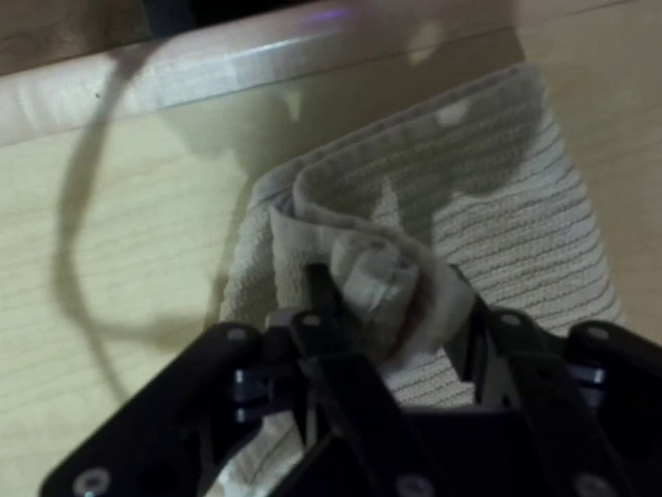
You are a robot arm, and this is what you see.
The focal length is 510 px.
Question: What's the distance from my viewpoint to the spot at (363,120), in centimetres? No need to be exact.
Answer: 19

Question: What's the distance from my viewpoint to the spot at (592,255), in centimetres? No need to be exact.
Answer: 19

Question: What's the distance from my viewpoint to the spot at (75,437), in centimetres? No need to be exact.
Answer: 21

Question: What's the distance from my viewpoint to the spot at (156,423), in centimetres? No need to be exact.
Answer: 9

